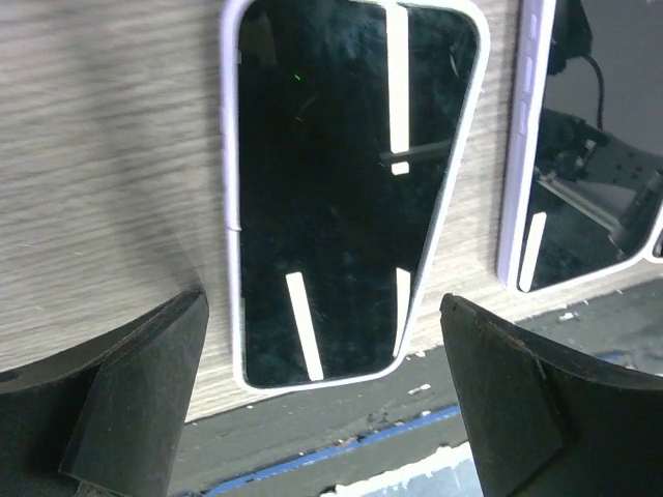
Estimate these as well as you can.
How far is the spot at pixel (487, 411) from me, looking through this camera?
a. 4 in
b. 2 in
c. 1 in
a
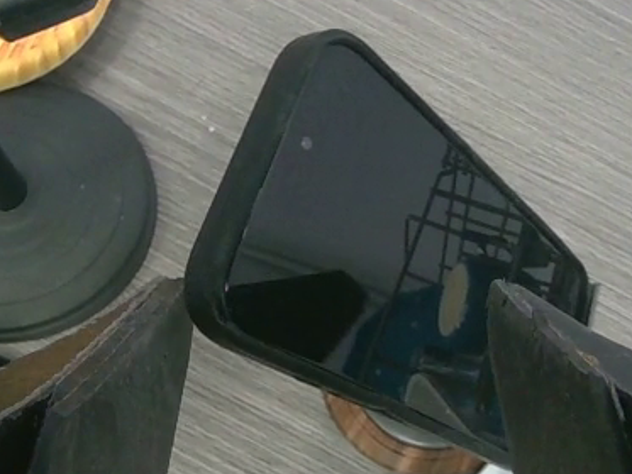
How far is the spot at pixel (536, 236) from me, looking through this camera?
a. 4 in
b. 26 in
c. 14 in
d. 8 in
d
